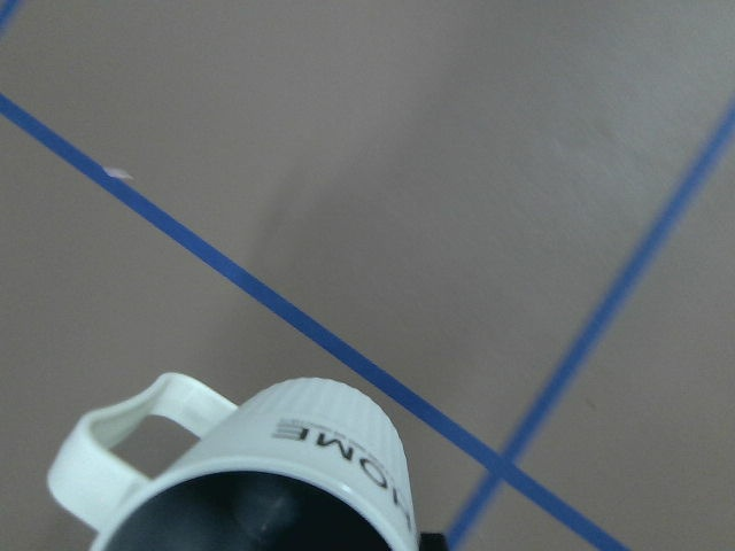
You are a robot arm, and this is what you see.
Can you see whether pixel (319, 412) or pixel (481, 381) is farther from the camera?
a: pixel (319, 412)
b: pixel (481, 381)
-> b
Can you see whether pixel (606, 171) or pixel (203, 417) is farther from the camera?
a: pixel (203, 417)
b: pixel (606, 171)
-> b
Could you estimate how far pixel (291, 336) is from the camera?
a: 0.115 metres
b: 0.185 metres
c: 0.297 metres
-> c
